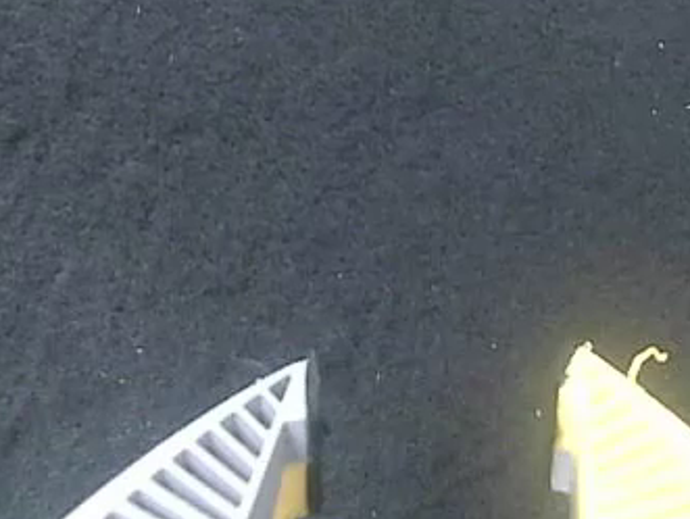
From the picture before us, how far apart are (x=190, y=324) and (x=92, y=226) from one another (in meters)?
0.033

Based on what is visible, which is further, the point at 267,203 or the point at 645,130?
the point at 645,130

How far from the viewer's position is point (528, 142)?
244mm

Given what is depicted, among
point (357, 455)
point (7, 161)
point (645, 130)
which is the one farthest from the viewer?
point (645, 130)

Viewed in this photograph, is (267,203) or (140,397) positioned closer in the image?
(140,397)

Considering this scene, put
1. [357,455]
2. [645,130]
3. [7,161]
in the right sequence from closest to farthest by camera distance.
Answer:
[357,455], [7,161], [645,130]

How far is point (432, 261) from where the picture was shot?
0.221 meters

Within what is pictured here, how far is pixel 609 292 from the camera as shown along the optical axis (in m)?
0.222

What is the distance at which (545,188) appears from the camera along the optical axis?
0.775 feet

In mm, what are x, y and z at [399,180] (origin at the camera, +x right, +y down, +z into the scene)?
(13, -19, 232)

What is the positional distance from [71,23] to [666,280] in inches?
6.40

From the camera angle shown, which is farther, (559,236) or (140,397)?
(559,236)

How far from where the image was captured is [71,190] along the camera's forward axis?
0.219 metres

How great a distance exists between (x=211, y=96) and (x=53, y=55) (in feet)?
0.132

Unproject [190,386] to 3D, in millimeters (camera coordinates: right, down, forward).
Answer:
(-31, 26, 198)

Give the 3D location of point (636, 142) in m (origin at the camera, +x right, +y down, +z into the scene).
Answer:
(0.078, -0.031, 0.248)

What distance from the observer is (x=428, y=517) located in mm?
190

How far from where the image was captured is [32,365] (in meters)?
0.197

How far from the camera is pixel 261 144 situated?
233 mm

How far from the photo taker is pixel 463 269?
0.725ft

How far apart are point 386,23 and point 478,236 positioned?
0.235 ft

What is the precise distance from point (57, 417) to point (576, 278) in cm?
11.8
